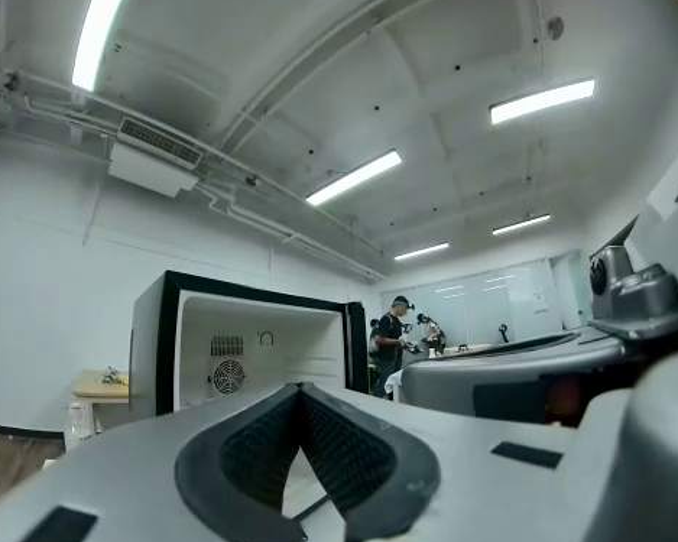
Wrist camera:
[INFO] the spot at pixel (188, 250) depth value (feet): 7
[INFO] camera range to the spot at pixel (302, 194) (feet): 12
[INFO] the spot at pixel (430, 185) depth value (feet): 12
